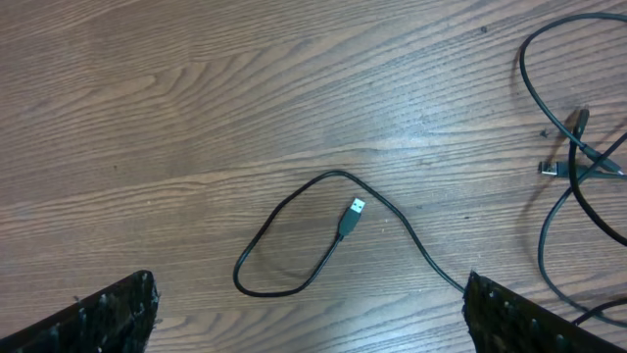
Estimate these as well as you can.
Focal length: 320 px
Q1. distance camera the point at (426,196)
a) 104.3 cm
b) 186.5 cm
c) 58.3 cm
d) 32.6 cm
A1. d

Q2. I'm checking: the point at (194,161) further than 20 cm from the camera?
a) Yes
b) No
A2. a

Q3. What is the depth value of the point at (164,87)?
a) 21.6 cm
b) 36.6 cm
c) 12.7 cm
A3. b

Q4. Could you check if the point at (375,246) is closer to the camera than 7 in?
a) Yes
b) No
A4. b

